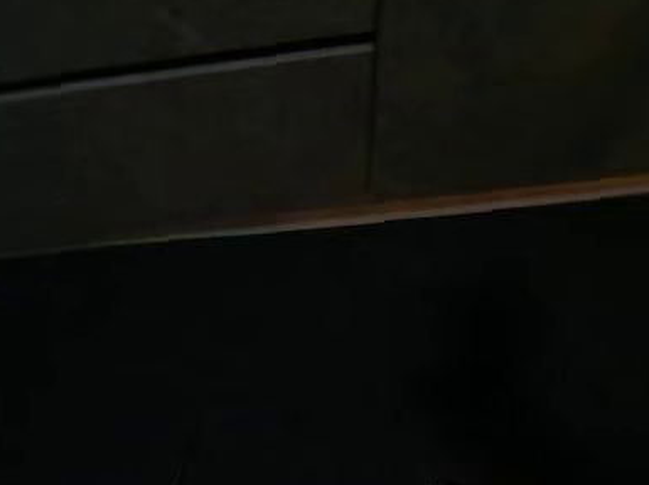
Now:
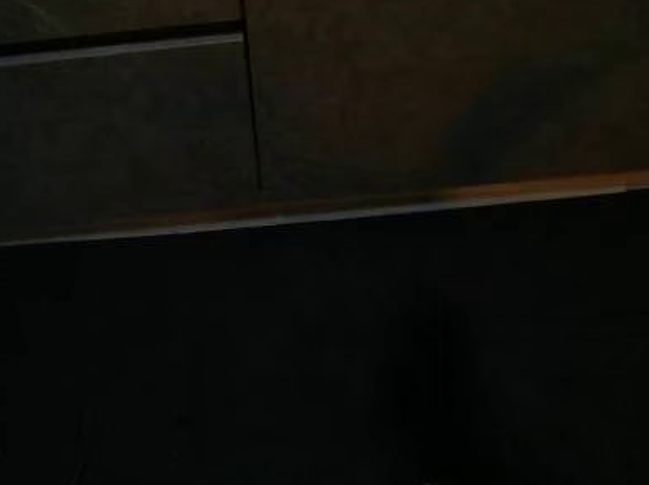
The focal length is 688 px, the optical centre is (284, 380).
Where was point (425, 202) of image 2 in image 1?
[527, 199]
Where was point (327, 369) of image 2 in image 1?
[425, 366]
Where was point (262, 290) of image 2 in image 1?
[359, 288]
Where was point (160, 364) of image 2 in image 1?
[260, 360]
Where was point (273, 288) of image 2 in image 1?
[371, 286]
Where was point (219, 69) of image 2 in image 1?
[347, 78]
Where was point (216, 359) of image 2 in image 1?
[314, 356]
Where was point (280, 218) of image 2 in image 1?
[380, 216]
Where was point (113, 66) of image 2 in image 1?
[246, 78]
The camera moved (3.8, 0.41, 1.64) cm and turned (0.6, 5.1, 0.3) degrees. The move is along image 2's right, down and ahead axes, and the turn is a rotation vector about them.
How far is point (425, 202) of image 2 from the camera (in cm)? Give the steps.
Match in image 1: (527, 199)
Lens distortion: small
With the camera's turn undone = (527, 199) rotated by (-0.6, -5.1, -0.3) degrees = (459, 210)
Shift in x = 459 - 425 = 34 px
Pixels from centre = 459 - 284 = 175 px
Depth = (focal length * move right - pixels from centre * move ahead) / shift = (688 * 3.8 - 175 * 1.64) / 34 = (2614.4 - 287) / 34 = 2327.4 / 34 = 68.5 cm
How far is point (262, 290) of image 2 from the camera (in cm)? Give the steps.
Match in image 1: (359, 288)
Lens distortion: small
With the camera's turn undone = (359, 288) rotated by (-0.6, -5.1, -0.3) degrees = (297, 296)
Shift in x = 297 - 262 = 35 px
Pixels from centre = 297 - 284 = 13 px
Depth = (focal length * move right - pixels from centre * move ahead) / shift = (688 * 3.8 - 13 * 1.64) / 35 = (2614.4 - 21.32) / 35 = 2593.08 / 35 = 74.1 cm
